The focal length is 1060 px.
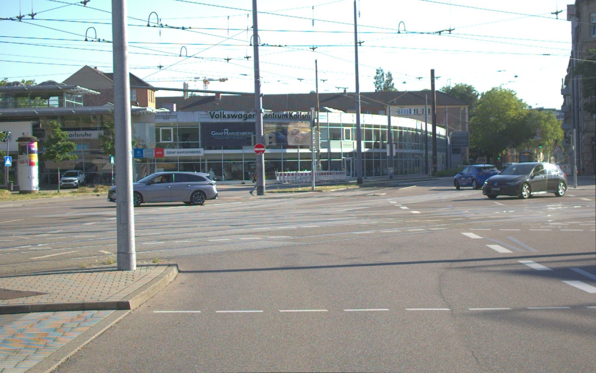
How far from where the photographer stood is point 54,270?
1643 cm

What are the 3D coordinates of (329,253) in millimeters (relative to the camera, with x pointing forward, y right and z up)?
(19227, 613, -1266)

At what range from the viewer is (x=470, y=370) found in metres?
8.26

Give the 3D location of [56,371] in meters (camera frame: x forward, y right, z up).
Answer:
(8.15, -1.83, -1.44)

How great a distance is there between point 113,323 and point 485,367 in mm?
3939

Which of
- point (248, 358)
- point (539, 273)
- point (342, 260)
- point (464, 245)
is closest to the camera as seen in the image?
point (248, 358)

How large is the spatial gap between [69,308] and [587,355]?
213 inches

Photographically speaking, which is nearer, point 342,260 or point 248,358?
point 248,358

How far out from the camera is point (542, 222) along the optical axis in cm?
2671

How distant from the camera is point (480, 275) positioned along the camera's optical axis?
15739mm

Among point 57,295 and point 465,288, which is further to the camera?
point 465,288

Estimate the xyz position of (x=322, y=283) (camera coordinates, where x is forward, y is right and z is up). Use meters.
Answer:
(14.70, 0.36, -1.38)

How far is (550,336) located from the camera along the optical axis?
397 inches

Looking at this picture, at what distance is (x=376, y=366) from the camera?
27.8 ft

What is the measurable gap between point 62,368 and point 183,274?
6.64 meters

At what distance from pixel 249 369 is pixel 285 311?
3.45m

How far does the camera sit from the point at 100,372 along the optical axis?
812 cm

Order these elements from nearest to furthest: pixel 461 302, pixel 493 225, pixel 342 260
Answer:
1. pixel 461 302
2. pixel 342 260
3. pixel 493 225

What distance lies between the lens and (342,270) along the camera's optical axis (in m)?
16.3

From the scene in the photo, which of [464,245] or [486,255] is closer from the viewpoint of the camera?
[486,255]

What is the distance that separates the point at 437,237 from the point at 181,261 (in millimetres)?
6870

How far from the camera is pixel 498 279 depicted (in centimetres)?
1529

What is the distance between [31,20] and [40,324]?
17.9m
